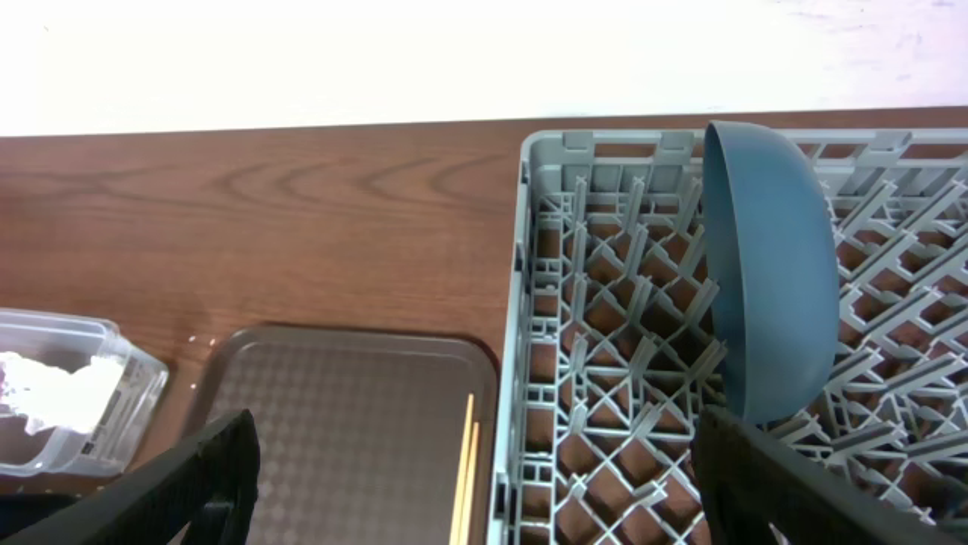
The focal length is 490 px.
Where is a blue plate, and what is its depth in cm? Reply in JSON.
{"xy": [772, 259], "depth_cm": 23.8}
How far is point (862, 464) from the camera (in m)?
0.387
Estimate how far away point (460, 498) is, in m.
0.415
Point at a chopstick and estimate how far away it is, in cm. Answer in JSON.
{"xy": [469, 418], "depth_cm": 44.9}
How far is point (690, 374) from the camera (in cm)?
43.3
